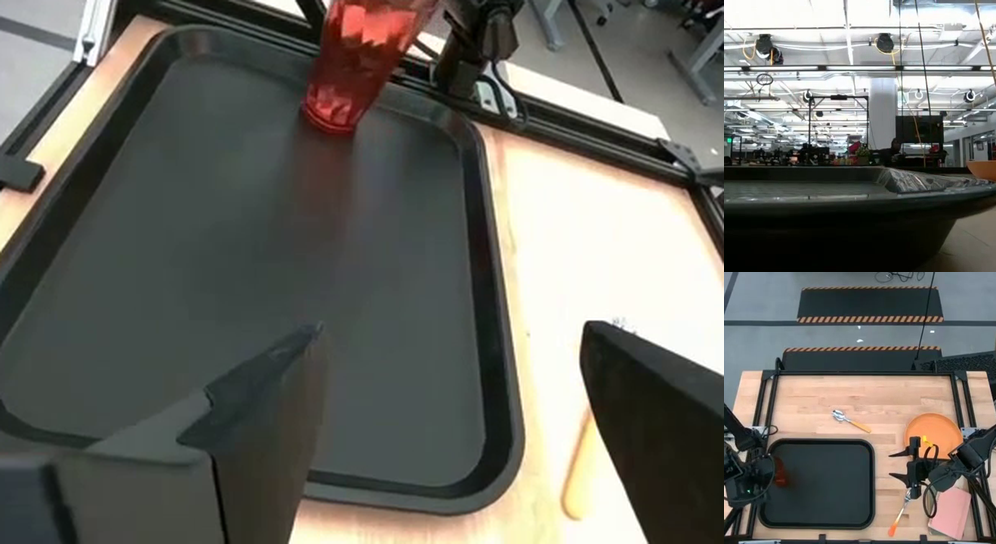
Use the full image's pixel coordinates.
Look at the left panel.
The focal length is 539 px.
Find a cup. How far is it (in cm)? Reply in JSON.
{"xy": [363, 38], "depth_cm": 46.2}
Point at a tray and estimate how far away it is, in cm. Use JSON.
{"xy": [169, 281], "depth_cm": 37.6}
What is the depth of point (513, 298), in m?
0.48
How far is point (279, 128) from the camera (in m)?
0.52
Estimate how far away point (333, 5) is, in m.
0.46
